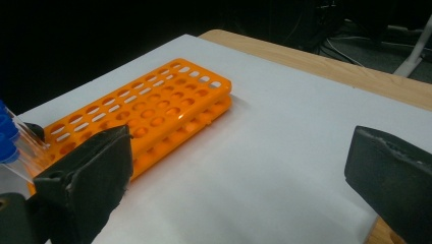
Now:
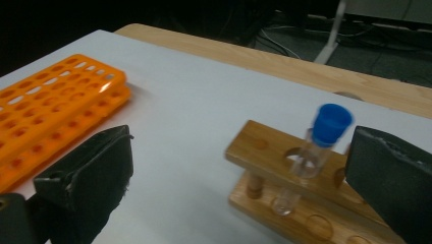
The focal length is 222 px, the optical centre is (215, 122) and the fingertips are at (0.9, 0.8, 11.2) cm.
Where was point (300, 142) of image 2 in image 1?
out of view
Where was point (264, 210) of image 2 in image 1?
out of view
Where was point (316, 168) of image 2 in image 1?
out of view
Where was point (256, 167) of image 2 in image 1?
out of view
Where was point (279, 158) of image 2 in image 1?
out of view
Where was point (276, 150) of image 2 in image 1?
out of view
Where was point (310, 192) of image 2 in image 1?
out of view
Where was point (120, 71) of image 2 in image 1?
[226, 80]
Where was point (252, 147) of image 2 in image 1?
out of view
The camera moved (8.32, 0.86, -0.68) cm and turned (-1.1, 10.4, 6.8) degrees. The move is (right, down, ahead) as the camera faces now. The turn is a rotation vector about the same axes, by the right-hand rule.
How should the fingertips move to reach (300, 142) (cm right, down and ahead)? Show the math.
Same point in image 1: out of view, so can't triangulate
Depth by eye ≈ 14.4 cm
Right of the camera = (x - centre x) · depth / focal length = (300 - 215) · 14.4 / 222 = 5.5 cm
Down from the camera = (y - centre y) · depth / focal length = (142 - 122) · 14.4 / 222 = 1.3 cm
From the fingertips = (right, down, depth) - fingertips = (5.5, 1.3, 14.4) - (0.9, 0.8, 11.2) = (4.6, 0.5, 3.2) cm
Between the fingers? no
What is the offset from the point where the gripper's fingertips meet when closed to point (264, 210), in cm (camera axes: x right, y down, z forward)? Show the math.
Same point in image 1: out of view, so can't triangulate
Depth by eye ≈ 18.7 cm
Right of the camera = (x - centre x) · depth / focal length = (264 - 215) · 18.7 / 222 = 4.1 cm
Down from the camera = (y - centre y) · depth / focal length = (210 - 122) · 18.7 / 222 = 7.4 cm
From the fingertips = (right, down, depth) - fingertips = (4.1, 7.4, 18.7) - (0.9, 0.8, 11.2) = (3.2, 6.6, 7.5) cm
Between the fingers? no
